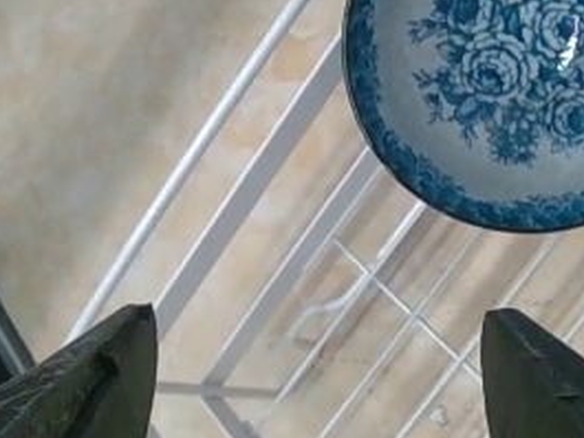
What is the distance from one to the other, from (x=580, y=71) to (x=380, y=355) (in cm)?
15.6

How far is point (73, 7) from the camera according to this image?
58.8 centimetres

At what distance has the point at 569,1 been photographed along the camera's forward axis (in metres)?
0.30

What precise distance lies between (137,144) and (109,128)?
3.1 cm

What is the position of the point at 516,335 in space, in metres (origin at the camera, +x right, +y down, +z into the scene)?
(0.033, 0.017, 0.125)

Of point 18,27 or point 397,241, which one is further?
point 18,27

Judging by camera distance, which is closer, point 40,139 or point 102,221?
point 102,221

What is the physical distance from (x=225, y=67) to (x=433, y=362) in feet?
0.69

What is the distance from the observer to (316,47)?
44.9 centimetres

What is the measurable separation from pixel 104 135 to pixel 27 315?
12.3 centimetres

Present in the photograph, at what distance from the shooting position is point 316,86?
305mm

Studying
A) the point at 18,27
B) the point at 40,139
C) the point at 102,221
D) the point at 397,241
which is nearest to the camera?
the point at 397,241

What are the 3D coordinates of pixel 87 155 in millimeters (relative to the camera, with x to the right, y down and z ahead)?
(-127, -40, 547)

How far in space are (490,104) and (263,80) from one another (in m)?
0.18

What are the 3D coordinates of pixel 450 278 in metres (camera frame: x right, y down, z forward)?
(0.070, 0.026, 0.375)

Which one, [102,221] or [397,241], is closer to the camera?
[397,241]

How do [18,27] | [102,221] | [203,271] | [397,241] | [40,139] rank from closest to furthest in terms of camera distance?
[203,271]
[397,241]
[102,221]
[40,139]
[18,27]

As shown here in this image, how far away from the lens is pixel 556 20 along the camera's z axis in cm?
30.1

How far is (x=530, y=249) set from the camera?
35.5 centimetres

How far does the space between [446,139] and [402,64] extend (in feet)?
0.10

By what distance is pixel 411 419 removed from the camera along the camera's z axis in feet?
1.22

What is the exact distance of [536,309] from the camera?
13.74 inches

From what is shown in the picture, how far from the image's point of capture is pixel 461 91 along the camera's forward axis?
1.018 feet
